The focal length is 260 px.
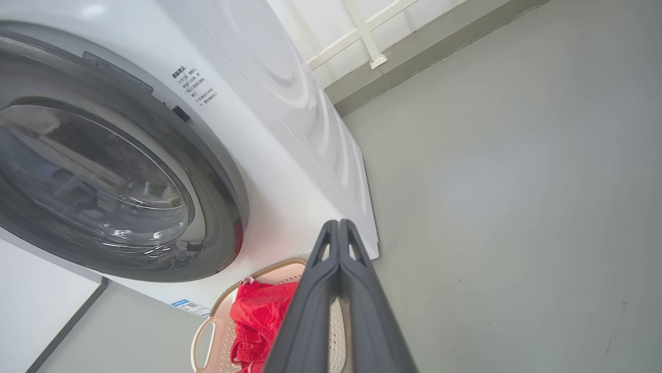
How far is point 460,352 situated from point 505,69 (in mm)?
757

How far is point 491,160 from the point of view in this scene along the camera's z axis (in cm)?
55.5

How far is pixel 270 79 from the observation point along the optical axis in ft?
1.279

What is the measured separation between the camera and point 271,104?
0.359 metres

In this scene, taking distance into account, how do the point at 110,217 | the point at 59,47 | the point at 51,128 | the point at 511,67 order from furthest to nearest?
the point at 511,67 → the point at 110,217 → the point at 51,128 → the point at 59,47

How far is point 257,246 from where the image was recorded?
0.487m

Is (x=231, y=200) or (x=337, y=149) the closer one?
(x=231, y=200)

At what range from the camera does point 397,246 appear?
1.778ft

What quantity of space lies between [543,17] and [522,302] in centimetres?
93.1

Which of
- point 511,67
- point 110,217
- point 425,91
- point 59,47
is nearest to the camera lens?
point 59,47

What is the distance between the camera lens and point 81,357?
102.1 centimetres

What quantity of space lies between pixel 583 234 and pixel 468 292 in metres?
0.192

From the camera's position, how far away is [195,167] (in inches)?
12.20

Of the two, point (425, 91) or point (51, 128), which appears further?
point (425, 91)

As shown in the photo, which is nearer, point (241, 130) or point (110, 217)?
point (241, 130)

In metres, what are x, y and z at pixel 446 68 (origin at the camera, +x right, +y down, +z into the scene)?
(0.418, -0.419, 0.900)

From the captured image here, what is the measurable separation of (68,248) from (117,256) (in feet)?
0.301

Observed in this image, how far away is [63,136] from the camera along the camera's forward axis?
0.334 metres

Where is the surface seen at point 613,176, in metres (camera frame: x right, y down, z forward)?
(0.469, -0.015, 0.396)

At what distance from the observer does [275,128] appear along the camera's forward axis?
0.343 m

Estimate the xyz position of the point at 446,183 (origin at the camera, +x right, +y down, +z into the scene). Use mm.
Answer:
(268, -4, 584)

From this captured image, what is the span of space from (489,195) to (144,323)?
1190 millimetres

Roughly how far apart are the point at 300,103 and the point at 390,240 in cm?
34.6
